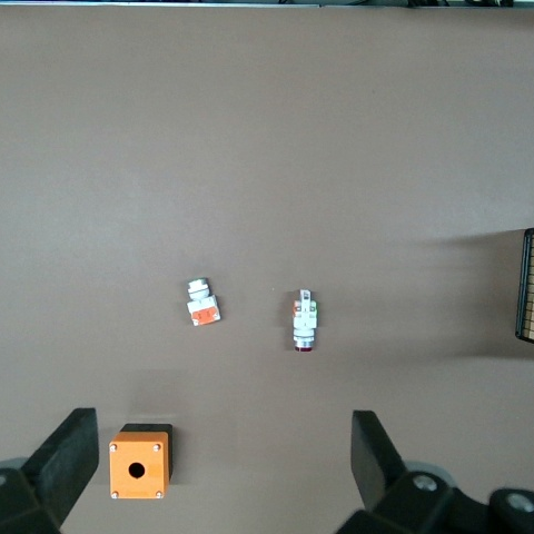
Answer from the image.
[INFO] distance camera to the orange box at (140, 451): 565 mm
[INFO] width across the orange box at (140, 451): 81 mm
